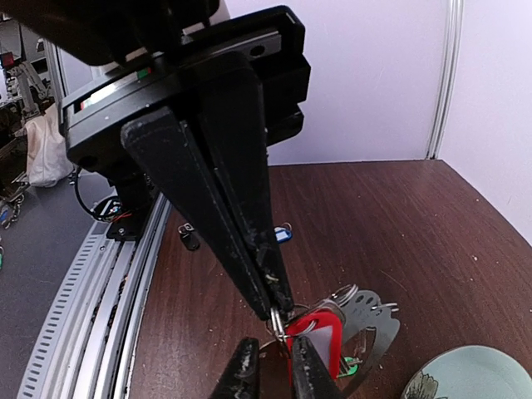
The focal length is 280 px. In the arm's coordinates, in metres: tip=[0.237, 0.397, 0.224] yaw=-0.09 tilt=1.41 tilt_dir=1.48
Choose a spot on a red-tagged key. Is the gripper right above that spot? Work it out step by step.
Red-tagged key: pixel (324, 336)
Spot straight below the gripper: (274, 349)
Offset right in the picture: about 0.019 m
Offset up in the picture: about 0.004 m
Picture right, in the arm's axes = (cos(yaw), sin(yaw)) = (cos(-0.09), sin(-0.09)) = (0.996, -0.090)
Picture up, in the arm's axes = (-sin(yaw), cos(yaw)) = (0.090, 0.996)
Move = offset right * picture right + offset up * picture up = 0.019 * (0.996, -0.090) + 0.004 * (0.090, 0.996) = (0.019, 0.002) m
Goal = tip + move = (0.237, 0.397) + (0.019, 0.002) = (0.256, 0.399) m
Distance to move = sqrt(0.019^2 + 0.002^2) = 0.019 m
Lined up (within 0.02 m)? 0.019 < 0.02, so yes
